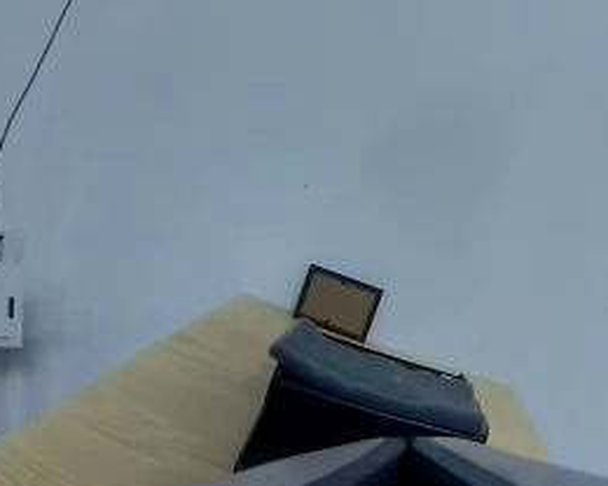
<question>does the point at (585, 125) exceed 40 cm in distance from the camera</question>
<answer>Yes</answer>
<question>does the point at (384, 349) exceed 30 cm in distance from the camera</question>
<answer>Yes</answer>
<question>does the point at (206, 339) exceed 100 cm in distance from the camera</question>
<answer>No</answer>
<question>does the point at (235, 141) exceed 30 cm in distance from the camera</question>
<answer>Yes</answer>
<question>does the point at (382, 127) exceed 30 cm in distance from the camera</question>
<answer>Yes</answer>
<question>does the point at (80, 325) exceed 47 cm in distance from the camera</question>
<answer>Yes</answer>
